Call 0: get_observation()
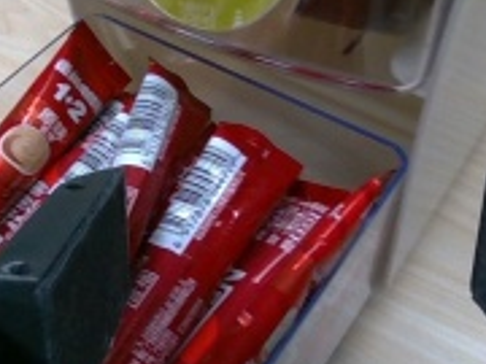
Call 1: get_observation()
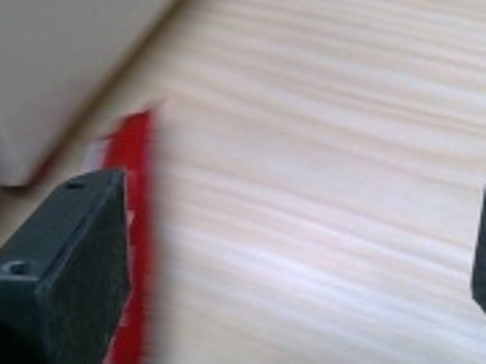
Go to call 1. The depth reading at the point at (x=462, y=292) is 14.4cm.
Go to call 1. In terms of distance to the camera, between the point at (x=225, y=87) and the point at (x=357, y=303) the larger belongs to the point at (x=225, y=87).
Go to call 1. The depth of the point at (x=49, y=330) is 6.7cm.
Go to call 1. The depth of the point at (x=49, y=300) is 6.6cm.
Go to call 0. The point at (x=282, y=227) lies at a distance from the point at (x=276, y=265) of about 1.8cm.
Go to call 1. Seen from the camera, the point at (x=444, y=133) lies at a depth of 17.4cm.
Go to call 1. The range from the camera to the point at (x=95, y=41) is 15.9cm.
